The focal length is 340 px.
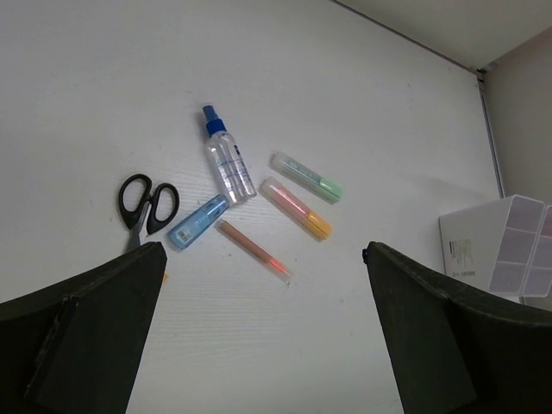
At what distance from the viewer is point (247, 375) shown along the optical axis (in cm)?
38.5

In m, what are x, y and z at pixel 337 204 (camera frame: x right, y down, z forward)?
(0.089, -0.011, 0.508)

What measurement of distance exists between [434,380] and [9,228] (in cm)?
36.4

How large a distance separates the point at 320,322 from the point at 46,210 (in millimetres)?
341

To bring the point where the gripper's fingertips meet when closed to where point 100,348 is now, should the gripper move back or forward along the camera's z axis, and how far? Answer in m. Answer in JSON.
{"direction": "back", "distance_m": 0.053}

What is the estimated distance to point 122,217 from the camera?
35.3 cm

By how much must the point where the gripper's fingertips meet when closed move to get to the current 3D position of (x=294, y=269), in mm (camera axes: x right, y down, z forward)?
(27, 60, 297)

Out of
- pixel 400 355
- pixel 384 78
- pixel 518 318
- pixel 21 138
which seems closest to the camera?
pixel 518 318

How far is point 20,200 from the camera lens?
31.6cm

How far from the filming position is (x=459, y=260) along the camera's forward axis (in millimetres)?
573

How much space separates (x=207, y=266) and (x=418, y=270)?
1.035 feet

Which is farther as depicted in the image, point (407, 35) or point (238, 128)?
point (407, 35)

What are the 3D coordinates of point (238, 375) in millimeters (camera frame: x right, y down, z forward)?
(-45, 185, 380)

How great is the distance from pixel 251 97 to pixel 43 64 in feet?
0.80

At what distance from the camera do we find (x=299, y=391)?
0.41 metres

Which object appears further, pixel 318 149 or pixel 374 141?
pixel 374 141

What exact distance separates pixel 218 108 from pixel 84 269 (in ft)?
0.82

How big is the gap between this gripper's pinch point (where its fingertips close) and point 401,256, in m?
0.06

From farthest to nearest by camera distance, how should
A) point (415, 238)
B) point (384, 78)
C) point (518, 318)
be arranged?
point (384, 78) → point (415, 238) → point (518, 318)

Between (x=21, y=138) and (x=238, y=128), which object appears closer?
(x=21, y=138)

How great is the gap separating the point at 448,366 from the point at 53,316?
93 mm

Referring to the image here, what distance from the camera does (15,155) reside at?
1.056 feet

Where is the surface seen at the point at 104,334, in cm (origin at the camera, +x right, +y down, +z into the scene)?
(-5.2, 3.6, 9.9)

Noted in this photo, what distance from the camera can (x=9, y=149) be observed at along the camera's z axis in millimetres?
320

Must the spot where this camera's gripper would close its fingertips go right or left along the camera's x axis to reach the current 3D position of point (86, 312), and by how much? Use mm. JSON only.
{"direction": "left", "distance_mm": 46}

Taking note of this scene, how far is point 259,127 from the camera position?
1.539 feet

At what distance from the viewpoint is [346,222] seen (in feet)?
1.67
